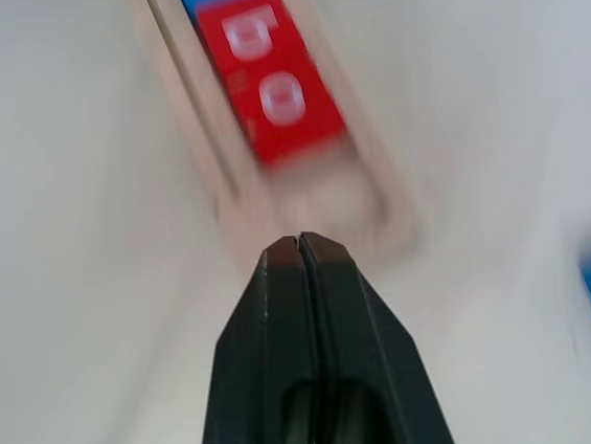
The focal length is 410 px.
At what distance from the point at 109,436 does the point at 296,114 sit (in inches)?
4.74

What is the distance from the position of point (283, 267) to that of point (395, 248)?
2.88 inches

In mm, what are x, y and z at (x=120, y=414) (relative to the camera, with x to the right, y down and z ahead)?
(-57, 63, 133)

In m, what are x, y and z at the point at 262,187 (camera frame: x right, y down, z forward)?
(-0.011, -0.011, 0.137)

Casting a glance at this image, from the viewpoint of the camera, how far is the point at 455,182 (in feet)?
0.48

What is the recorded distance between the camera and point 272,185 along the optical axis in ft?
0.45

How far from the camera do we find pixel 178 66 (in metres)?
0.14

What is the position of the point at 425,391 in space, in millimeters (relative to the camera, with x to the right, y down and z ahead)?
(19, 25, 62)

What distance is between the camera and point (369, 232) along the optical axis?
0.455ft

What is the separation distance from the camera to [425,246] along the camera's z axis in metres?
0.14

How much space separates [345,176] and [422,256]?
37mm

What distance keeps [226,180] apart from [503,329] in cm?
10.5

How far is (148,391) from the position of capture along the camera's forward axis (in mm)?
134

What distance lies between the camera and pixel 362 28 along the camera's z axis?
15.7cm

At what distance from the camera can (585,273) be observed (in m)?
0.14

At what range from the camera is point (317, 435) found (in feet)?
0.21

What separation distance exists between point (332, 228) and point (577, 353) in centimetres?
9.1

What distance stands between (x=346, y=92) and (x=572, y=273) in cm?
10.1
